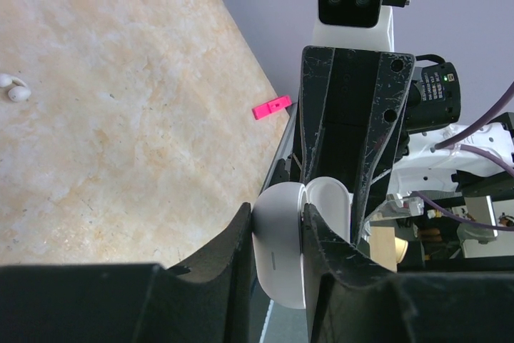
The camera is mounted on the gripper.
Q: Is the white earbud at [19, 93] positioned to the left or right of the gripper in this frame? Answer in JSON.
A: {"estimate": "left"}
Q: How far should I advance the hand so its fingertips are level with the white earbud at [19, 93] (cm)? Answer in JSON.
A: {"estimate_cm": 16.3}
